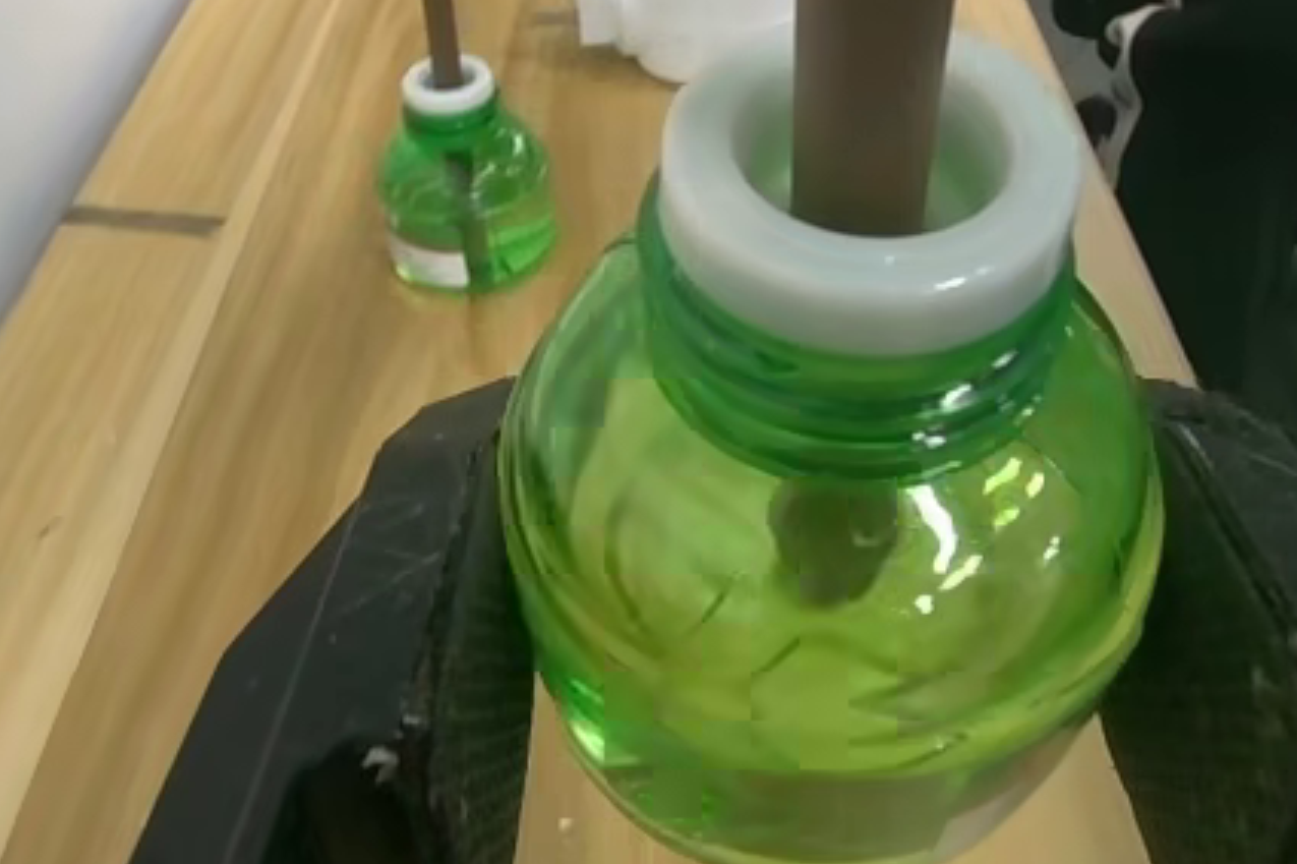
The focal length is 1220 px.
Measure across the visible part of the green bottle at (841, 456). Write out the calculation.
Actual span ≈ 4.0 cm
Endpoints: (509, 538), (1137, 385)
Span in pixels = √((1137 − 509)² + (538 − 385)²) = 646 px
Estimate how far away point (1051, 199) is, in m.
0.060
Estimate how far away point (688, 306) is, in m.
0.064
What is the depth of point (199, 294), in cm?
31.2
